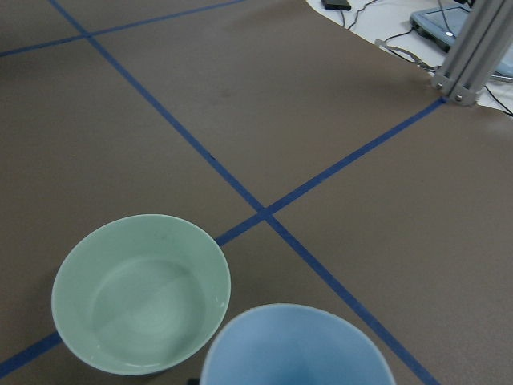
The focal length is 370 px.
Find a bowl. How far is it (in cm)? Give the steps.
Location: (141, 290)
Endpoints: (116, 220), (165, 368)
Size in pixels = sqrt((165 - 116)**2 + (368 - 220)**2) = 156 px
Real size ~ 11.5 cm
Distance from the camera = focal length * real size / size in pixels = 370 * 11.5 / 156 = 27.3 cm
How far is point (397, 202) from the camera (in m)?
0.40
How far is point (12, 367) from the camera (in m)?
0.25
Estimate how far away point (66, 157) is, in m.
0.39
